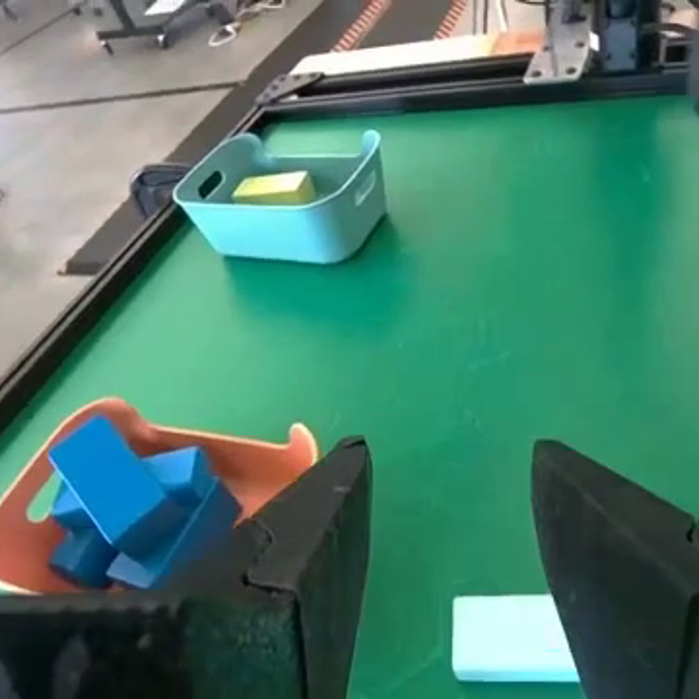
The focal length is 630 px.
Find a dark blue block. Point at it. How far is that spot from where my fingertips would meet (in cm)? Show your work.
Where the fingertips would meet: at (454, 465), depth ≈ 11.0 cm
Dark blue block: at (146, 571), depth ≈ 28.5 cm
Ahead = object depth − fingertip depth = 28.5 − 11.0 = 17.5 cm
Right of the fingertips ≈ -12.4 cm
Down from the fingertips ≈ 7.9 cm
Total distance = √(ahead² + right² + down²) = √(17.5² + (-12.4)² + 7.9²) = 22.9 cm
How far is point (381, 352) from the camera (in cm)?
39.3
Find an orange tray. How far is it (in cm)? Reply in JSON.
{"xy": [259, 466], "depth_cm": 32.2}
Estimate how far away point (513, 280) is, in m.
0.41
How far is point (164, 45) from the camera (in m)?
3.98
